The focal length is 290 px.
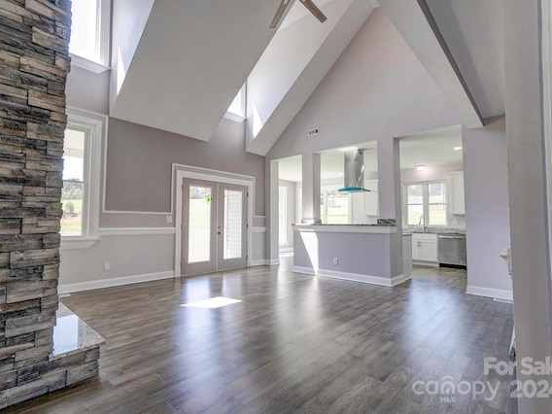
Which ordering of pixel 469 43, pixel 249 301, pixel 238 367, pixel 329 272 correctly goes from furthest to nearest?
pixel 329 272
pixel 249 301
pixel 469 43
pixel 238 367

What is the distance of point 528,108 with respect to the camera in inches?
33.4

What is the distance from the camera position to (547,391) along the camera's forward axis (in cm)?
78

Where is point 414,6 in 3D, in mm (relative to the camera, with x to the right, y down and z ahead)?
(938, -1361, 1985)

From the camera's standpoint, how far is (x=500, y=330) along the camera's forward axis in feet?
9.12

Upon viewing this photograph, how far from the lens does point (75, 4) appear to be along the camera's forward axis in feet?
14.2

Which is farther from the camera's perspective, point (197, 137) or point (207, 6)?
point (197, 137)

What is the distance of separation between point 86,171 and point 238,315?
3209mm

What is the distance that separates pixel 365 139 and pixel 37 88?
475 cm

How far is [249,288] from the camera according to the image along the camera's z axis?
4518 mm

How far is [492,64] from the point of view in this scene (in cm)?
291

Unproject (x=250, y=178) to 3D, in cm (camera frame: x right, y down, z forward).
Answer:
(-61, -66, 675)

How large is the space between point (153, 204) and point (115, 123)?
56.0 inches

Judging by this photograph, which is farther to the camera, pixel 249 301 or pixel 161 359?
pixel 249 301

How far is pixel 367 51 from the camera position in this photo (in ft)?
17.7

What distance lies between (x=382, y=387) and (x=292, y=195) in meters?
9.52

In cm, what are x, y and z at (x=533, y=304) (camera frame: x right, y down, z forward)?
(73, 28, 83)

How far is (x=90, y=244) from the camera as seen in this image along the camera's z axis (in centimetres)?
432

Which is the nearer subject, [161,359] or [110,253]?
[161,359]

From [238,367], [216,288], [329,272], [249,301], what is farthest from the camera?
[329,272]

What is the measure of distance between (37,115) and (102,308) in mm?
2490

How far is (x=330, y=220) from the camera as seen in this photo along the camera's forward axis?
33.9 ft

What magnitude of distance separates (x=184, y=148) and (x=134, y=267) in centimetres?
233
